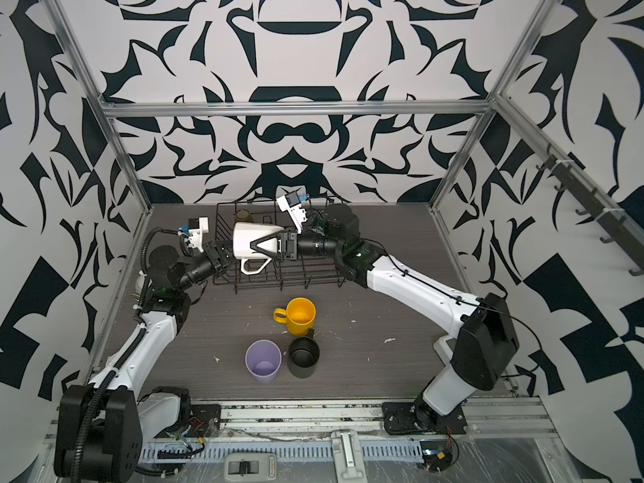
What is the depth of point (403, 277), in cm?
54.2
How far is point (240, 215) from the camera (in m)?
1.067
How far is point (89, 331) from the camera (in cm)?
91.4
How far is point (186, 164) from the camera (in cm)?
114.1
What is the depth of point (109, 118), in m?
0.964
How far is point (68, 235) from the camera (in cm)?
83.7
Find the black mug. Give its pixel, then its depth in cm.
(304, 353), 85.4 cm
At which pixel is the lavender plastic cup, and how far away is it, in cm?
(263, 357), 73.5 cm
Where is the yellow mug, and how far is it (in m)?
(299, 315), 0.918 m
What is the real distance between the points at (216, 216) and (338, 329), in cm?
53.9
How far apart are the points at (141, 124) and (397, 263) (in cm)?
90.6
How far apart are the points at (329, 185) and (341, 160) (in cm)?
12.5
